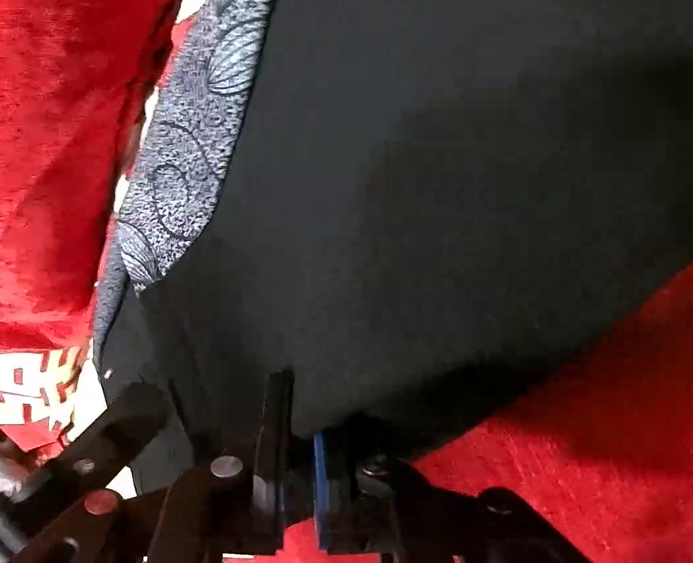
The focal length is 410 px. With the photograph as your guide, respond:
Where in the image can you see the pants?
(505, 132)

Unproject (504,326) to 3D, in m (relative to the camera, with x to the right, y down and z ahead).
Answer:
(0.037, 0.010, 0.089)

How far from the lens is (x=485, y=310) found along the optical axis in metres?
0.09

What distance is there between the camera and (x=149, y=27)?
193mm

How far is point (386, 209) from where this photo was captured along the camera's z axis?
10.0 centimetres

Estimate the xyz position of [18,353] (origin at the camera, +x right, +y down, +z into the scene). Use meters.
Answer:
(-0.491, 0.111, 0.455)

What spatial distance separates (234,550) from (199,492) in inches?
0.55

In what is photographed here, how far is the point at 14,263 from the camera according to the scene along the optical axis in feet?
0.93

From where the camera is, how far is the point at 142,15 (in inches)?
7.13

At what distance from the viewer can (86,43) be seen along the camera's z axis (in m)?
0.17

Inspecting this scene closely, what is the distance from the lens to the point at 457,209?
0.09 metres

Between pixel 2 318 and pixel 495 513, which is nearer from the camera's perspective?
pixel 495 513

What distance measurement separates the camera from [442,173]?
9.2 cm

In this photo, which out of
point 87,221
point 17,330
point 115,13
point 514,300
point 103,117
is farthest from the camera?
point 17,330

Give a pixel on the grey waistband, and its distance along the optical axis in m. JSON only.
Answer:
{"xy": [201, 99], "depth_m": 0.130}

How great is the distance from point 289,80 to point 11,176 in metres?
0.25

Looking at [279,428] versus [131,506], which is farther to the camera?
[279,428]

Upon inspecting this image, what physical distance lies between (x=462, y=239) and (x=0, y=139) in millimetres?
283

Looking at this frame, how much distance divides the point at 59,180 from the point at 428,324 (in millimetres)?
293
